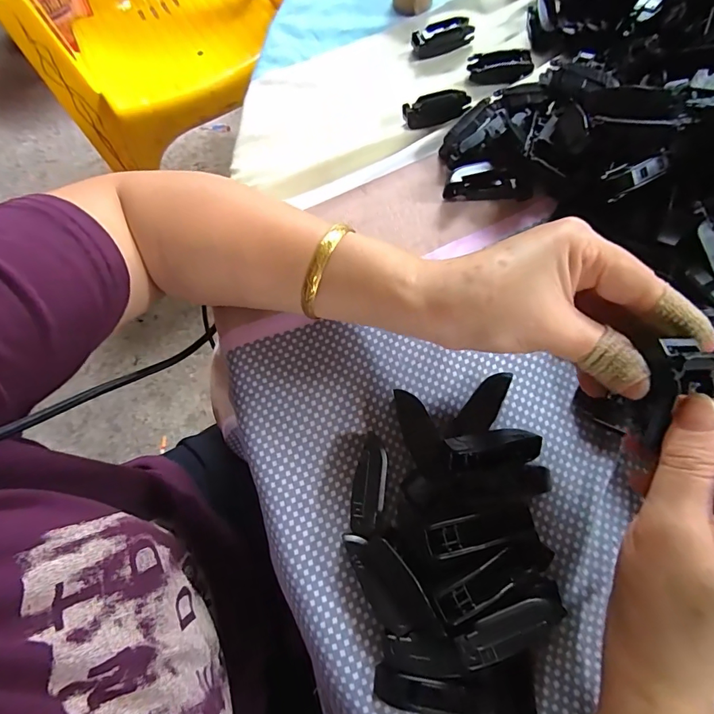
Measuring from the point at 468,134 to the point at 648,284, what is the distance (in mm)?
179

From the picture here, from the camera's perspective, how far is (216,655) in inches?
11.31

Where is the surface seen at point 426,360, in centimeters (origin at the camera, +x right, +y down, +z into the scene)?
(4.4, 0.2, 27.6)

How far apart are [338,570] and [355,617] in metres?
0.025

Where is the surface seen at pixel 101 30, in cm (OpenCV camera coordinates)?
(-60.5, -77.3, 103.2)

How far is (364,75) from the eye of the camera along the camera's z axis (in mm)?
350

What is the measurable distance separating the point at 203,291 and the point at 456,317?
0.536ft

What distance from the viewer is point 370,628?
9.21 inches

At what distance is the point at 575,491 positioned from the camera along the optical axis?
0.253 metres

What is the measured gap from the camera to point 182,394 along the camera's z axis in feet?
3.585

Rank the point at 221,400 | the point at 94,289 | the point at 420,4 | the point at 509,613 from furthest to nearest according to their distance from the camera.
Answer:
the point at 221,400
the point at 420,4
the point at 94,289
the point at 509,613

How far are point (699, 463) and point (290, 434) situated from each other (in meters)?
0.198

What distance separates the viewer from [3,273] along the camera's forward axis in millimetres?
201

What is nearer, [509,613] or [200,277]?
[509,613]

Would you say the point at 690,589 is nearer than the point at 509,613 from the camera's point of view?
Yes

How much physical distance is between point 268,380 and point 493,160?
21.1 centimetres

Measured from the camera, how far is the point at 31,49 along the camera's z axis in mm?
770

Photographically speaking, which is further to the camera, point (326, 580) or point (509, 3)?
point (509, 3)

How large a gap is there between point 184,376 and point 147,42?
80.1 cm

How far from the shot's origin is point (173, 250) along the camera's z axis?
251 millimetres

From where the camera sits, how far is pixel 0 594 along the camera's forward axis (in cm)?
17.3

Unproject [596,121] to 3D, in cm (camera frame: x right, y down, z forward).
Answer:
(14.5, -14.2, 26.3)

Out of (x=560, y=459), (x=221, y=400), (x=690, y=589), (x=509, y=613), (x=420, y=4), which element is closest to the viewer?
(x=690, y=589)
